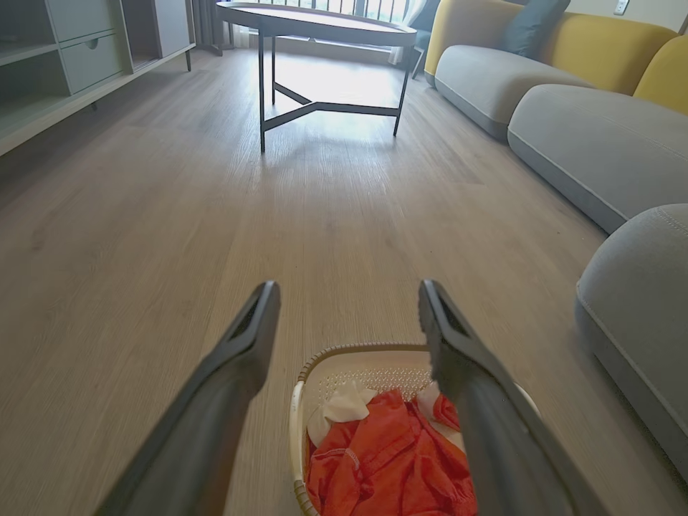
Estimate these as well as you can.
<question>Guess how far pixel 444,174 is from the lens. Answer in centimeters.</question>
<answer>139.4 centimeters.</answer>
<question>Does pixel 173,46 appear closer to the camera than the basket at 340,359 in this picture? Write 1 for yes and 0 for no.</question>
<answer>0</answer>
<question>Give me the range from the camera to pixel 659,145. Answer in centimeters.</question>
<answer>91.5 centimeters.</answer>
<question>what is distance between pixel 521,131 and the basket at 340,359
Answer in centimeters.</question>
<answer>148.7 centimeters.</answer>
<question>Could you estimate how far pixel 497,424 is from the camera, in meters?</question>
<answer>0.067 meters.</answer>
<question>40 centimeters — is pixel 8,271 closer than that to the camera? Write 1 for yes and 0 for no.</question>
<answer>0</answer>
